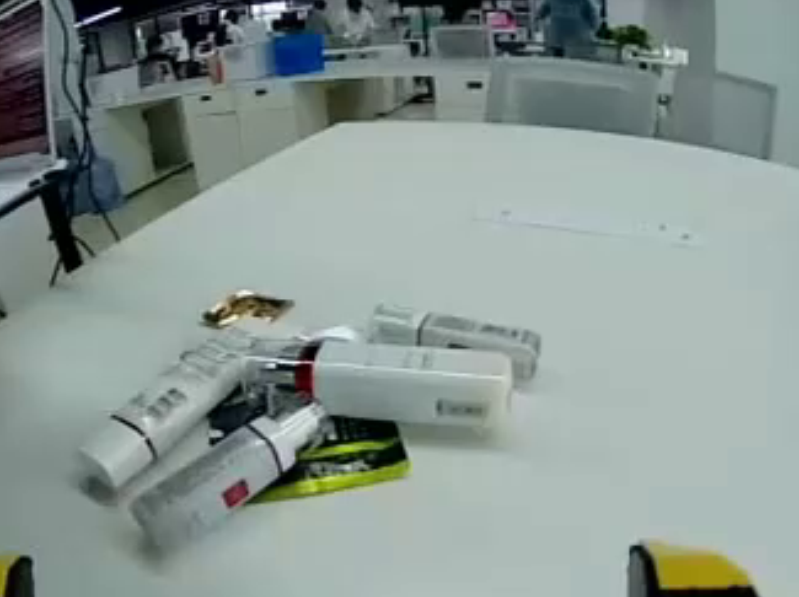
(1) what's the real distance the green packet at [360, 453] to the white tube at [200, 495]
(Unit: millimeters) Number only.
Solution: 96
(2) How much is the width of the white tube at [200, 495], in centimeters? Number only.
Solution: 3.3
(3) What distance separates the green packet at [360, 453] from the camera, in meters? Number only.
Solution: 0.293
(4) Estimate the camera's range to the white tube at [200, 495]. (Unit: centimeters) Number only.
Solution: 24.8
